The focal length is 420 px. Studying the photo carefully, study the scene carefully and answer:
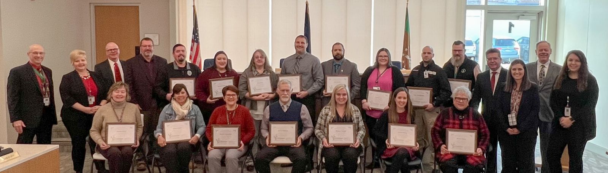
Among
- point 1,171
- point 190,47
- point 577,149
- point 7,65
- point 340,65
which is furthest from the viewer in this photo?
point 190,47

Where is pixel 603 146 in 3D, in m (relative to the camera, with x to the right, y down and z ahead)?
(4.44, 0.90, 6.30)

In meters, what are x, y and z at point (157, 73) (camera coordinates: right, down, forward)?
(-1.71, -0.15, 4.97)

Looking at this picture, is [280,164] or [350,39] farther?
[350,39]

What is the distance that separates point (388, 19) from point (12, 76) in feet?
19.2

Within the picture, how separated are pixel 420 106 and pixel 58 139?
5.17 metres

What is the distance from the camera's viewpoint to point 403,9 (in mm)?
7809

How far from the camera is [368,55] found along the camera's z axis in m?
7.94

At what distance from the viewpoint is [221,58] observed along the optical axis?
4.86 m

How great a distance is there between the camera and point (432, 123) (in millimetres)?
4816

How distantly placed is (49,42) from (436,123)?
6.16 metres

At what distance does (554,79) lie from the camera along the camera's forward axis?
4.50 meters

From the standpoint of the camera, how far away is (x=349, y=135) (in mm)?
4273

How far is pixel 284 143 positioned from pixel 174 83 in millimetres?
1514

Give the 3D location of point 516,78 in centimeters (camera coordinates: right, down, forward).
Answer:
(211, -8, 421)

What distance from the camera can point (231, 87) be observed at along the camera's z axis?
4.35 meters

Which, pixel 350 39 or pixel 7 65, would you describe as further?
pixel 350 39

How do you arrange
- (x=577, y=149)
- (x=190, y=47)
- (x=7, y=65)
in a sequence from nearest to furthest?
(x=577, y=149) < (x=7, y=65) < (x=190, y=47)

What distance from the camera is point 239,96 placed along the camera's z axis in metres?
4.90

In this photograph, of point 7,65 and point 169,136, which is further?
point 7,65

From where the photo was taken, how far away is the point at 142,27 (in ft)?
25.6

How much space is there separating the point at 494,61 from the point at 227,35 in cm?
481

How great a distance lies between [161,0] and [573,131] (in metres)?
6.69
